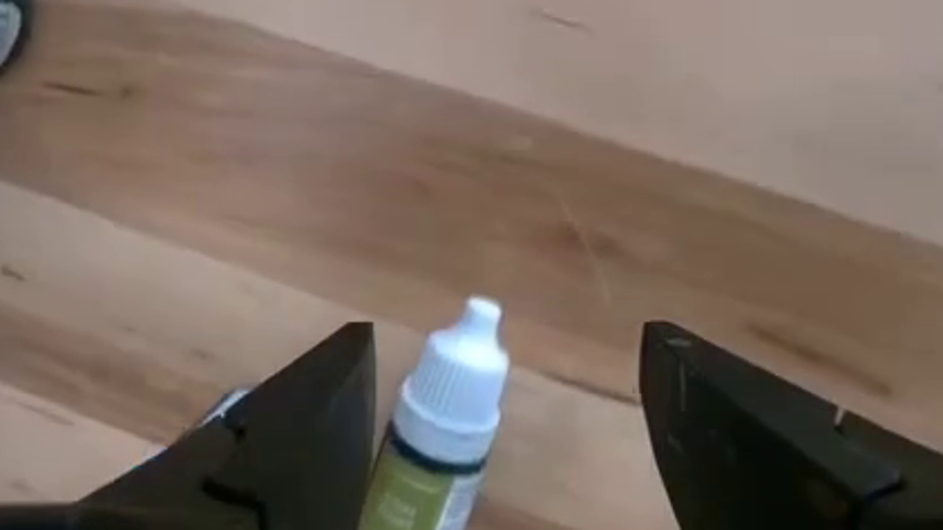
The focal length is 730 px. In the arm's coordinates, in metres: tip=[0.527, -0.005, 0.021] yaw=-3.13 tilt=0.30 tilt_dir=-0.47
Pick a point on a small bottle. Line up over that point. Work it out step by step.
Small bottle: at (427, 472)
Spot straight below the gripper: (538, 306)
Error right in the picture: about -0.015 m
Error up in the picture: about -0.024 m
Picture right, in the arm's axes = (cos(yaw), sin(yaw)) = (cos(-3.13), sin(-3.13)) = (-1.000, -0.012)
Picture up, in the arm's axes = (-sin(yaw), cos(yaw)) = (0.012, -1.000)
Move = error right * picture right + error up * picture up = -0.015 * (-1.000, -0.012) + (-0.024) * (0.012, -1.000) = (0.015, 0.024) m
Goal = tip + move = (0.527, -0.005) + (0.015, 0.024) = (0.542, 0.019) m
Length of the move = sqrt(0.015^2 + 0.024^2) = 0.028 m
Already lined up (within 0.02 m)? 0.028 >= 0.02, so no
